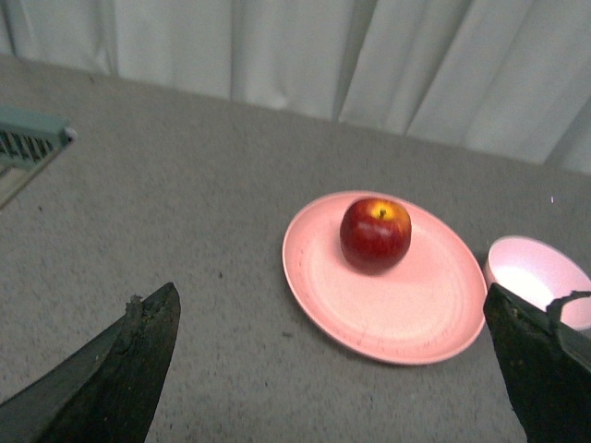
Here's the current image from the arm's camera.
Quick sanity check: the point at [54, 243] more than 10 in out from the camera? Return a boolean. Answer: true
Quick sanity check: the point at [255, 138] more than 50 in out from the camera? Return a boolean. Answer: false
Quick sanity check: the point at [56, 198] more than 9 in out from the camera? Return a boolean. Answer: true
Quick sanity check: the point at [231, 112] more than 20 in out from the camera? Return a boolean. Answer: true
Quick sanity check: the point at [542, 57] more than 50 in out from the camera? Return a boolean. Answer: false
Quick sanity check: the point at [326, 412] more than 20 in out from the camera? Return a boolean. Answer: false
